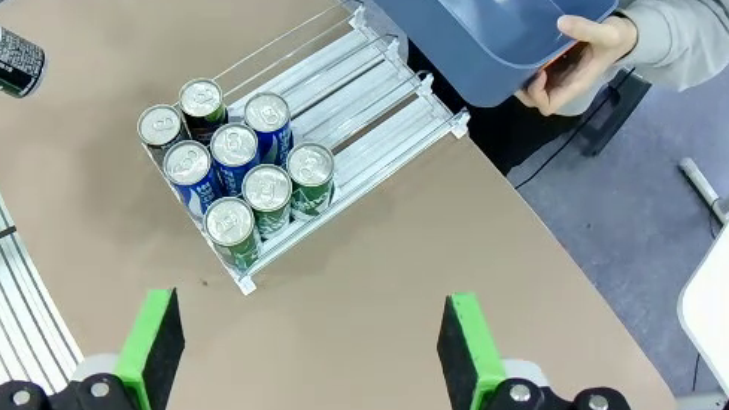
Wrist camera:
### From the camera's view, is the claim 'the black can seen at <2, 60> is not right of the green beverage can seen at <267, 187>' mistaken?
no

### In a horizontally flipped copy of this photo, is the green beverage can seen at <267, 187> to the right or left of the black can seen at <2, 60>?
left

